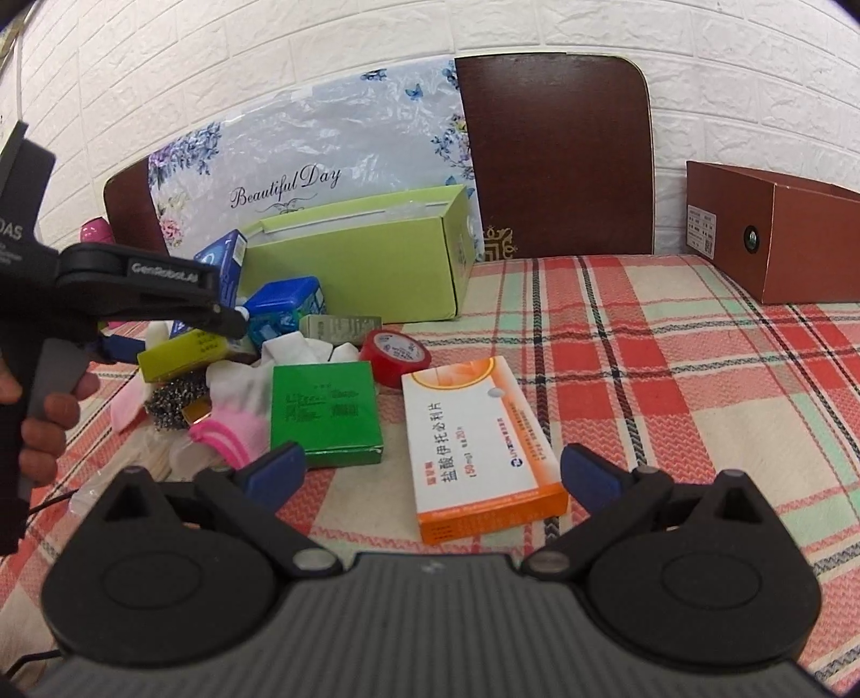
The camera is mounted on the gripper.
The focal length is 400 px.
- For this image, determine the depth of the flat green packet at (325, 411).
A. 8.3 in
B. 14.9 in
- A. 8.3 in
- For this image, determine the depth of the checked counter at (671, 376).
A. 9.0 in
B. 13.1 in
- A. 9.0 in
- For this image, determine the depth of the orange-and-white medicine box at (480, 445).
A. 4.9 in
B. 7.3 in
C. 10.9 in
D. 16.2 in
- B. 7.3 in
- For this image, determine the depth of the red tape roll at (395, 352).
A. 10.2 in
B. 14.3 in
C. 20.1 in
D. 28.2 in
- A. 10.2 in
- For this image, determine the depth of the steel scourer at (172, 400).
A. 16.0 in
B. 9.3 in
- B. 9.3 in
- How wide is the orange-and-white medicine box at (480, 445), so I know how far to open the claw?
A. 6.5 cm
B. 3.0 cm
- A. 6.5 cm
